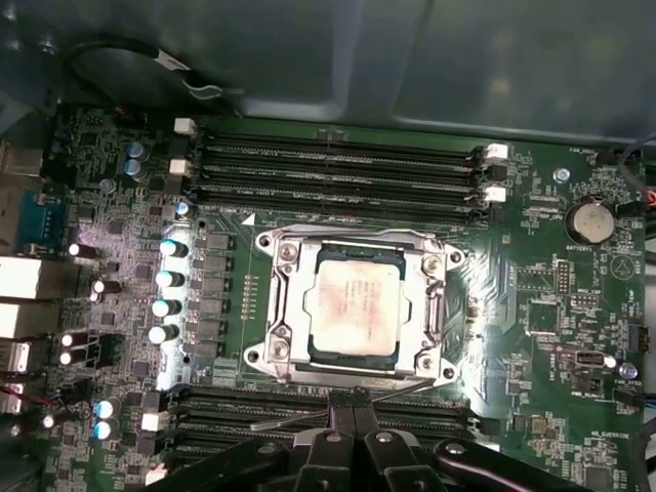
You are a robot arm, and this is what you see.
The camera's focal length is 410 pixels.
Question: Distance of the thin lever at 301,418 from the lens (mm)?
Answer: 180 mm

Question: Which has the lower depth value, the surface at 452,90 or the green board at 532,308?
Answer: the surface at 452,90

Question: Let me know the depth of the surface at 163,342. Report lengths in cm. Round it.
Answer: 19 cm

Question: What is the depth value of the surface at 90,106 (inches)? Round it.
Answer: 8 in

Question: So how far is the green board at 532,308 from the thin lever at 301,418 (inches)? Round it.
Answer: 5 in

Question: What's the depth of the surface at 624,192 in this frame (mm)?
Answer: 205 mm

